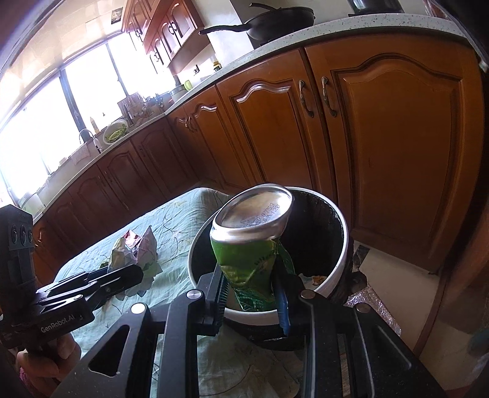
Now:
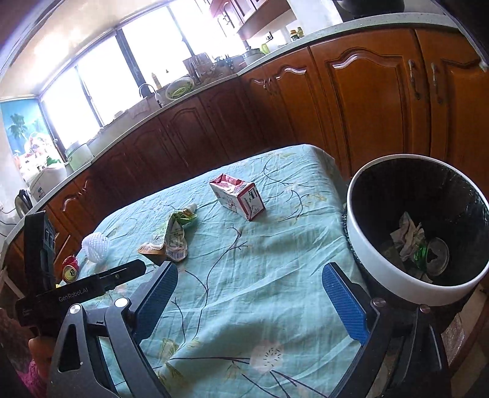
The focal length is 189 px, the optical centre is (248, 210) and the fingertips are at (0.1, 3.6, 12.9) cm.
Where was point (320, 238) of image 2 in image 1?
[180, 275]
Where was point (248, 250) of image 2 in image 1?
[144, 286]
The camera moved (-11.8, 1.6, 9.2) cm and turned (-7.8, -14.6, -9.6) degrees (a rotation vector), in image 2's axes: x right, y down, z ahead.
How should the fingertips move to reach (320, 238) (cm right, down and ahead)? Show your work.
Match in image 1: (180, 275)
Lens distortion: too large to triangulate
Estimated depth ≈ 18.9 cm
Right of the camera ≈ 7.6 cm
Down from the camera ≈ 3.0 cm
From the fingertips = (right, down, depth) - fingertips = (7.6, 3.0, 18.9) - (0.1, 3.6, 12.9) = (7.5, -0.6, 6.0) cm
Is that point where the fingertips would close? no
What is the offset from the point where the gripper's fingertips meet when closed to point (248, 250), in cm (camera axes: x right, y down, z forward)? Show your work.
Match in image 1: (144, 286)
Lens distortion: too large to triangulate
Estimated depth ≈ 22.2 cm
Right of the camera = (x - centre x) · depth / focal length = (248 - 248) · 22.2 / 189 = 0.0 cm
Down from the camera = (y - centre y) · depth / focal length = (250 - 210) · 22.2 / 189 = 4.7 cm
From the fingertips = (right, down, depth) - fingertips = (0.0, 4.7, 22.2) - (0.1, 3.6, 12.9) = (-0.1, 1.1, 9.3) cm
Is that point where the fingertips would close? no
